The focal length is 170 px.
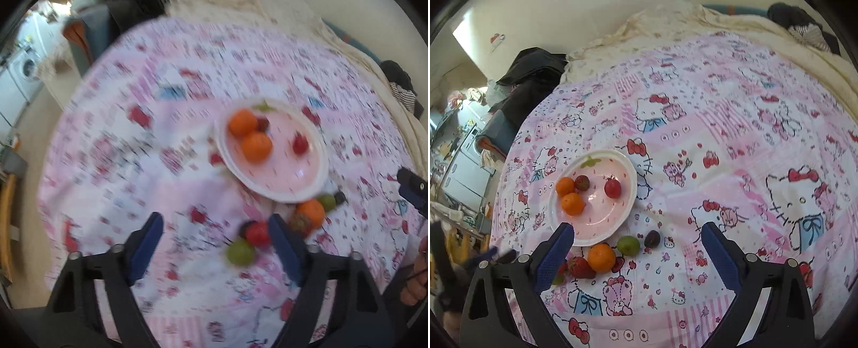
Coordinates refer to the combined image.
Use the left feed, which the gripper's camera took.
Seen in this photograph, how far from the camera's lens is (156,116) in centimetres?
23.2

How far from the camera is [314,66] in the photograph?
0.409 m

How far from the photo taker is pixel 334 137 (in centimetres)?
27.9

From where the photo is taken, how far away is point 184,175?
0.680ft

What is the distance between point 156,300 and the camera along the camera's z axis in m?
0.136

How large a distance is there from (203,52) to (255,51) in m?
0.164

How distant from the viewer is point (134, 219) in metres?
0.166

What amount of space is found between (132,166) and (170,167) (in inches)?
2.08

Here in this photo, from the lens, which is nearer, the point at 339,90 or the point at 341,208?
the point at 341,208

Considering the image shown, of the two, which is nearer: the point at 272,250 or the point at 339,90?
the point at 272,250

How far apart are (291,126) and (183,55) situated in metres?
0.302

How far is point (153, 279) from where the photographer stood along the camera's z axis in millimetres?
149

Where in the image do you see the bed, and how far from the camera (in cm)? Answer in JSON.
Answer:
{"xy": [149, 166], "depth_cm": 20.8}

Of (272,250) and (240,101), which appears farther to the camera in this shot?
(240,101)

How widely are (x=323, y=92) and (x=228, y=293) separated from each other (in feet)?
1.573

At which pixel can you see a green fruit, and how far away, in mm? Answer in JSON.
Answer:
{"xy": [240, 251], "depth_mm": 161}

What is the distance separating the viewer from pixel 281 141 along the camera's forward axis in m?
0.270

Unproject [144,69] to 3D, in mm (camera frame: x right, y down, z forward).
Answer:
(-145, -209, 267)

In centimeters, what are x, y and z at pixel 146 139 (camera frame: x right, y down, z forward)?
(-9.9, -4.7, 21.8)
